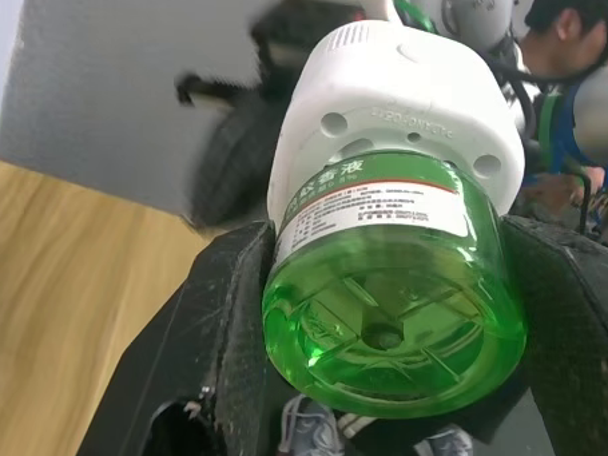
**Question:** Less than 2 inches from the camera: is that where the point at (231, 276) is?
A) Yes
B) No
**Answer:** B

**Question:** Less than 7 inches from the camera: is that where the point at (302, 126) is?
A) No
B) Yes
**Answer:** B

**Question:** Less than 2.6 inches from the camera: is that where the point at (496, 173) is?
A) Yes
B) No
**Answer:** B

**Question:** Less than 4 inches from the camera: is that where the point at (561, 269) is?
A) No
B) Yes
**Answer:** B

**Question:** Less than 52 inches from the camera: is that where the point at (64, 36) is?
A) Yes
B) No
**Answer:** A

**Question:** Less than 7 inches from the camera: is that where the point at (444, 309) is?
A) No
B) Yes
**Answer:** B

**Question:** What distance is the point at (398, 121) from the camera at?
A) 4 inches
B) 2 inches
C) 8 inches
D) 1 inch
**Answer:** A

